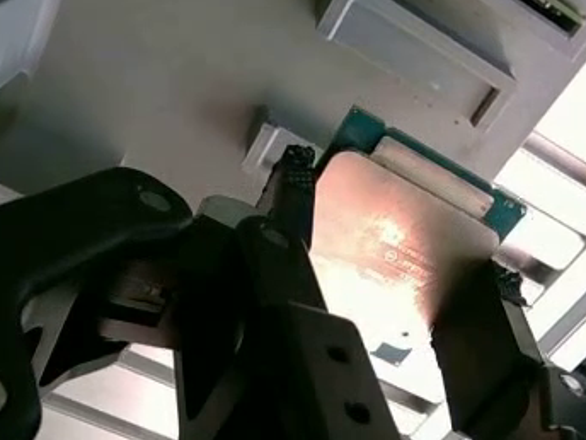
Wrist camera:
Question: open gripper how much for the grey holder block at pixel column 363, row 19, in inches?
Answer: ~0.6in

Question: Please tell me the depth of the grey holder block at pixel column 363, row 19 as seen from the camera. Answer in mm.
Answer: ~183mm

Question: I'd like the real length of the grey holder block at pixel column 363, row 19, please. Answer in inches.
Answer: ~2.2in

